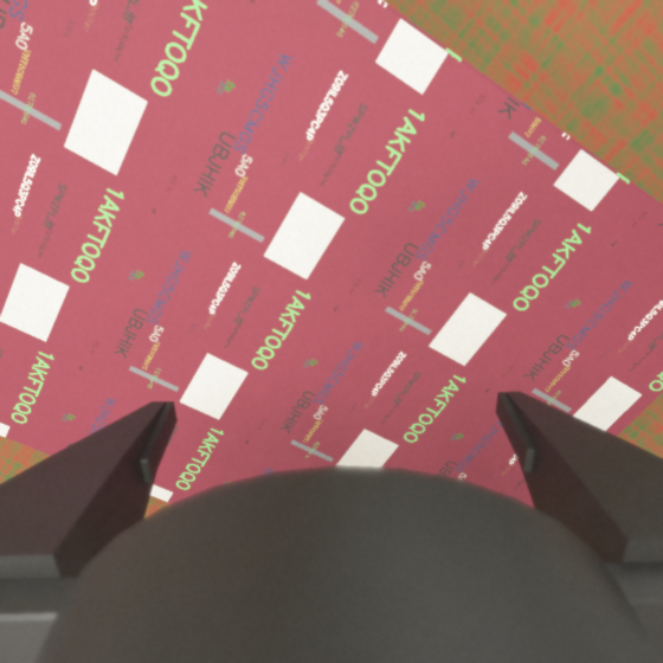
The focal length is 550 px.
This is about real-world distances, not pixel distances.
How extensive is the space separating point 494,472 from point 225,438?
9.5 cm

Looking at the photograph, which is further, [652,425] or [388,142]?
[652,425]

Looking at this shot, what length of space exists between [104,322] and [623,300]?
0.512 feet

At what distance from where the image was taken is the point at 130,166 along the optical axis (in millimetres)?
145

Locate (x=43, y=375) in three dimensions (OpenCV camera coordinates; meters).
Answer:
(-0.090, 0.014, 0.173)

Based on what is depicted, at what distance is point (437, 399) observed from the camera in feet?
0.60

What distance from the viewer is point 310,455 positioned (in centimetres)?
19.1

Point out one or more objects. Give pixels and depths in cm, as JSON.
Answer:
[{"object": "book", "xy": [303, 244], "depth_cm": 15.6}]

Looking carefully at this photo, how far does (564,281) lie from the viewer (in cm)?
16.3

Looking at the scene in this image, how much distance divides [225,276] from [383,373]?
0.190ft

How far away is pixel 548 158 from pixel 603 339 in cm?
6.1

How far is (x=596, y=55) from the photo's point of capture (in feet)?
0.53

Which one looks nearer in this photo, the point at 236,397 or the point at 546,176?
the point at 546,176

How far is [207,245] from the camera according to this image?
0.15 meters

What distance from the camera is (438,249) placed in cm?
15.8

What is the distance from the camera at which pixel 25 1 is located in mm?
127

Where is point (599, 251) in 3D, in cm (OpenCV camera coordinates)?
(7.7, -2.3, 15.9)
